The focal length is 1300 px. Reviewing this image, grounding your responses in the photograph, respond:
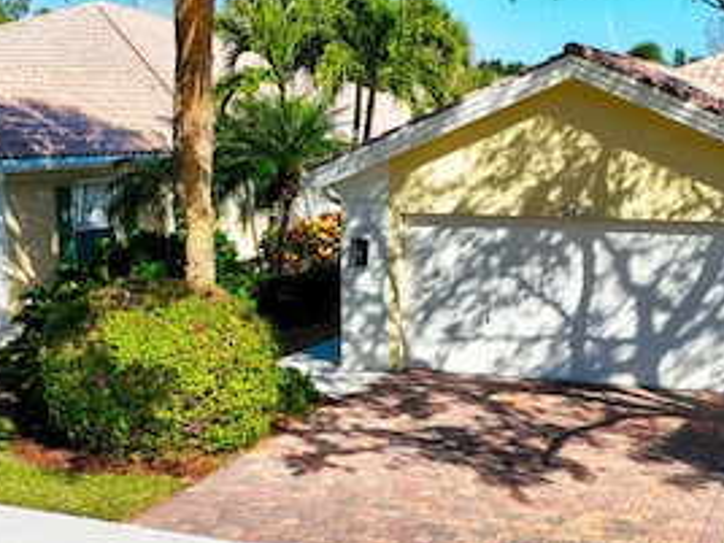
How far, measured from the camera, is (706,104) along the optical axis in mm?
15752

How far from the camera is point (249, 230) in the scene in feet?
88.5

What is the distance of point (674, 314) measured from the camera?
16494 mm

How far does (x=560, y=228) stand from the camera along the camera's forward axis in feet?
55.8

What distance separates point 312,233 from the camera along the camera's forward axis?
2511 centimetres

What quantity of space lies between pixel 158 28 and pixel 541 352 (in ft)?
63.0

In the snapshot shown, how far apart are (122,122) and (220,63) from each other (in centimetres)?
499

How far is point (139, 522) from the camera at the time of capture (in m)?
11.4

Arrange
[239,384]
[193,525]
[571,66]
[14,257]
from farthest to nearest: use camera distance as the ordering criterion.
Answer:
[14,257] → [571,66] → [239,384] → [193,525]

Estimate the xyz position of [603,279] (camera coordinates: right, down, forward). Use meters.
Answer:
(3.16, 0.11, 16.84)

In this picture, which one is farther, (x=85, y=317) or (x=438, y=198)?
(x=438, y=198)

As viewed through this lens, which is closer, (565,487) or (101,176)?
(565,487)

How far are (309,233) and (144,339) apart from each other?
11841mm

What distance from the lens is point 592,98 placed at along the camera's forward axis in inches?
646

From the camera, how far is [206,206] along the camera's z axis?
15.2m

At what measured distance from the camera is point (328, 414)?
15.3m

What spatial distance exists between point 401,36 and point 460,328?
27.6 feet

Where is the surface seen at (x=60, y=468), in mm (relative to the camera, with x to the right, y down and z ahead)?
(-3016, 1984, 13120)

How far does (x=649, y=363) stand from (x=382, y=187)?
13.9ft

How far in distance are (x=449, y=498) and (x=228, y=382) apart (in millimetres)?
2845

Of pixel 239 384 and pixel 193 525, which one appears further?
pixel 239 384

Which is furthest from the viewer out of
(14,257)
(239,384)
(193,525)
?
(14,257)

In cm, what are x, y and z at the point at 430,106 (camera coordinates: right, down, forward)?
(139, -327, 2616)
